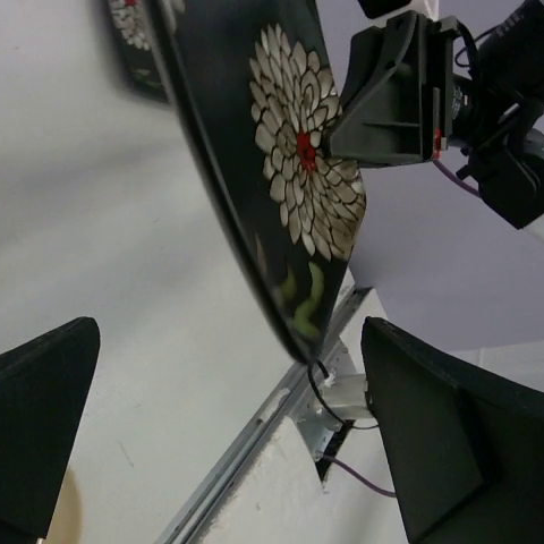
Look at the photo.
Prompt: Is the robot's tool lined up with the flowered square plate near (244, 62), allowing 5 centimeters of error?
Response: yes

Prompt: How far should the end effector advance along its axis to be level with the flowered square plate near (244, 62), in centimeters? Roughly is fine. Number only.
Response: 12

